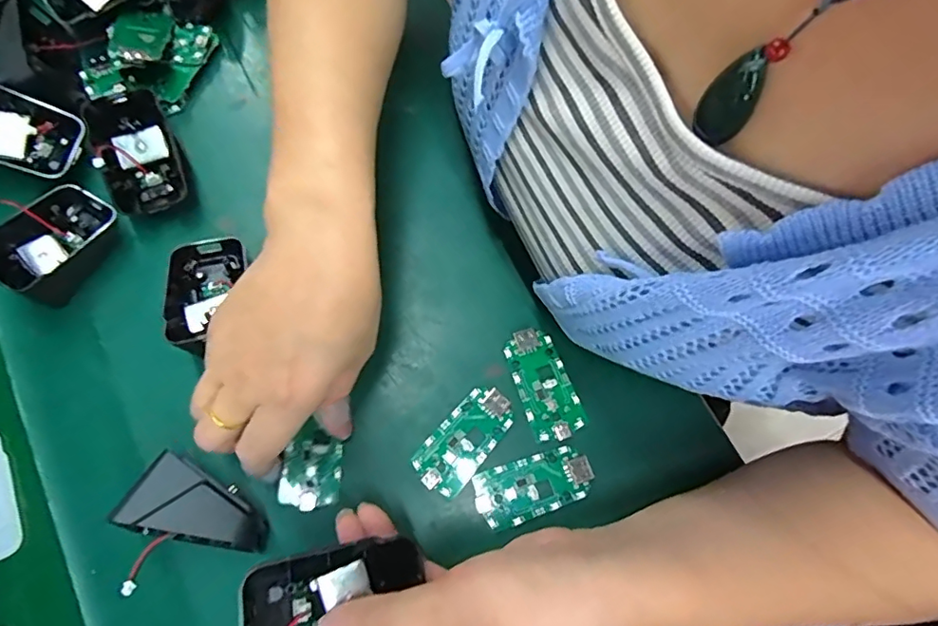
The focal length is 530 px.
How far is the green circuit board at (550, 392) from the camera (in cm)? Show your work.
Endpoints: (518, 330), (566, 439)
Physical size ≈ 6.7 cm
Apparent size = √((566 − 518)² + (439 − 330)²) = 119 px
Depth = focal length × physical size / apparent size = 530 × 6.7 / 119 = 29.8 cm
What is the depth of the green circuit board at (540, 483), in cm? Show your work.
Endpoints: (475, 507), (591, 468)
Physical size ≈ 6.7 cm
Apparent size = √((591 − 475)² + (507 − 468)²) = 122 px
Depth = focal length × physical size / apparent size = 530 × 6.7 / 122 = 29.1 cm
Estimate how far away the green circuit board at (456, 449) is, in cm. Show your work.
Endpoints: (504, 394), (425, 486)
Physical size ≈ 6.7 cm
Apparent size = √((504 − 425)² + (486 − 394)²) = 121 px
Depth = focal length × physical size / apparent size = 530 × 6.7 / 121 = 29.3 cm
